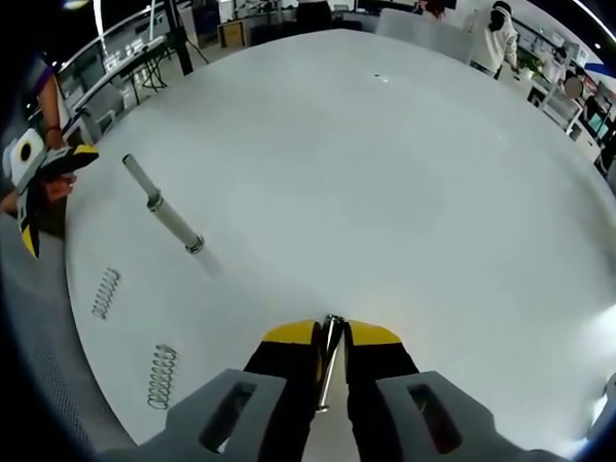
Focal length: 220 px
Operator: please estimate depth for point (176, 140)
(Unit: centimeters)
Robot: 24.4
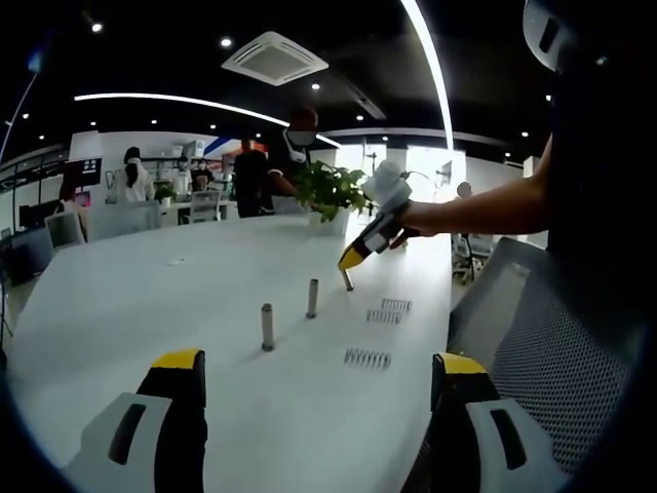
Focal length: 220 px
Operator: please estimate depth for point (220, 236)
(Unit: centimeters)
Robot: 78.1
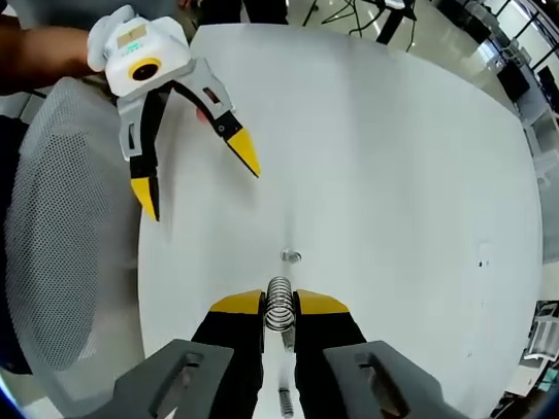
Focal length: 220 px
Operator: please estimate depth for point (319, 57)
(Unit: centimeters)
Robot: 32.1
